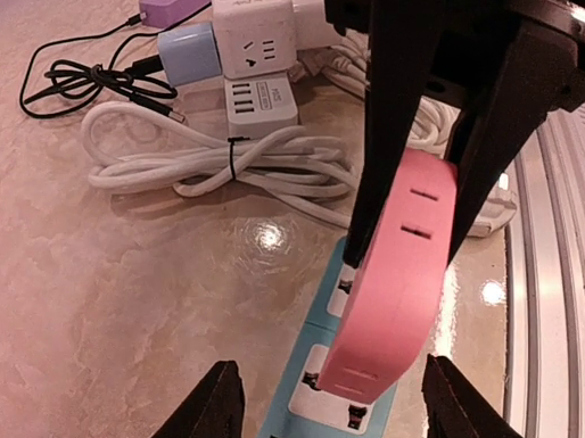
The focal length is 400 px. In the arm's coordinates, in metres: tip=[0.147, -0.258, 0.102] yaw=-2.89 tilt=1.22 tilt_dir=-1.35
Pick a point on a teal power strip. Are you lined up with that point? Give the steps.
Teal power strip: pixel (309, 419)
Where the gripper would land if it went straight down: (331, 377)
Error right in the image ≈ -0.004 m
Error up in the image ≈ 0.000 m
Image right, in the arm's axes = (cos(yaw), sin(yaw)) = (cos(-2.89), sin(-2.89)) = (-0.969, -0.249)
Image up, in the arm's axes = (-sin(yaw), cos(yaw)) = (0.249, -0.969)
Move = error right × image right + error up × image up = -0.004 × (-0.969, -0.249) + 0.000 × (0.249, -0.969) = (0.004, 0.001) m
New position = tip + move = (0.147, -0.258) + (0.004, 0.001) = (0.151, -0.257) m
Distance to move = √(0.004² + 0.001²) = 0.004 m
Lined up (within 0.02 m)? 0.004 < 0.02, so yes
